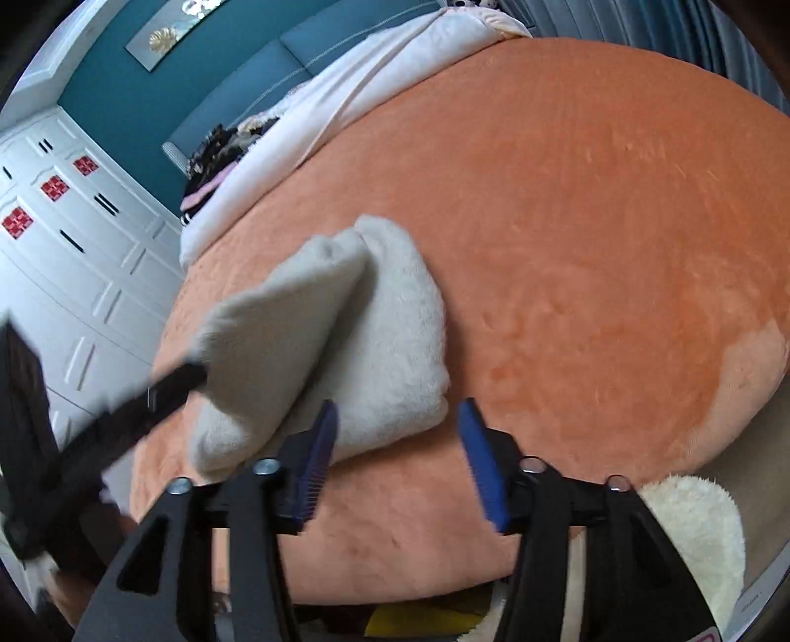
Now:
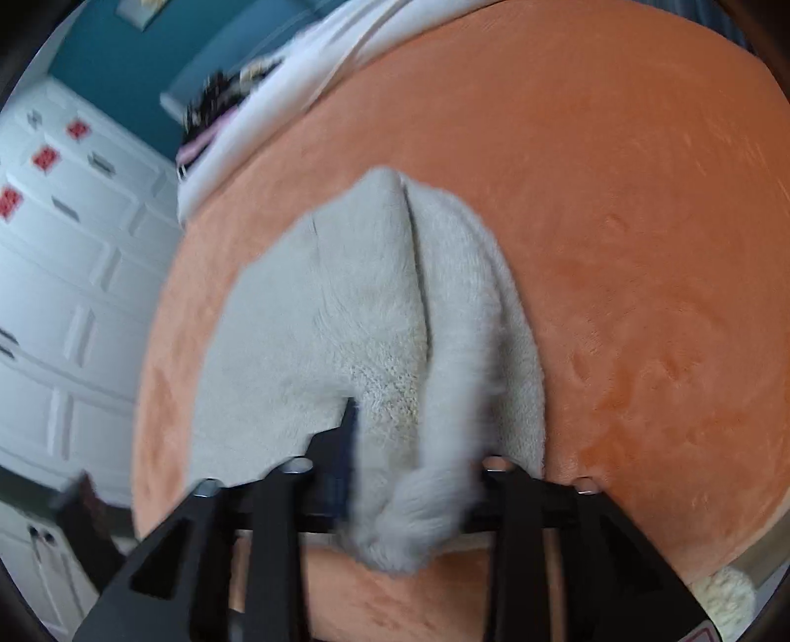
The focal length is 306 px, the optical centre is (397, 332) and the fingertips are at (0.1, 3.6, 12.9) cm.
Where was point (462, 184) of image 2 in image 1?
[415, 218]
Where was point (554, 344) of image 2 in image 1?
[470, 308]
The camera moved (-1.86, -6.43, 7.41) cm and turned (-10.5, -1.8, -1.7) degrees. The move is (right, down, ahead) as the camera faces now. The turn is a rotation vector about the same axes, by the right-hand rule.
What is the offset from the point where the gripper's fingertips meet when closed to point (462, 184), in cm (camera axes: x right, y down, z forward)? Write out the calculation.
Match in image 1: (415, 218)
Lens distortion: too large to triangulate
Depth ~ 22.8 cm
Right of the camera ~ 5.4 cm
Down from the camera ~ -12.3 cm
From the fingertips = (right, down, depth) - fingertips = (5.4, -12.3, 22.8) - (0.1, 3.6, 12.9) = (5.3, -15.9, 9.9) cm
Between the fingers? no
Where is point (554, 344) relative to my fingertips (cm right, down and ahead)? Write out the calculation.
Match in image 1: (470, 308)
Lens distortion: small
Corrected for the turn = (470, 308) rotated by (10.5, 1.8, 1.7) degrees = (484, 252)
Disparity in y = 252 - 344 = -92 px
Pixels from centre = 252 - 332 = -80 px
Depth = (focal length * move down - pixels from centre * move ahead) / disparity = (306 * (-6.43) - (-80) * 7.41) / (-92) = (-1967.58 - (-592.8)) / (-92) = -1374.78 / (-92) = 14.9 cm
Right of the camera ~ 8.4 cm
Down from the camera ~ 0.6 cm
From the fingertips = (right, down, depth) - fingertips = (8.4, 0.6, 14.9) - (0.1, 3.6, 12.9) = (8.3, -3.0, 2.0) cm
Between the fingers? no
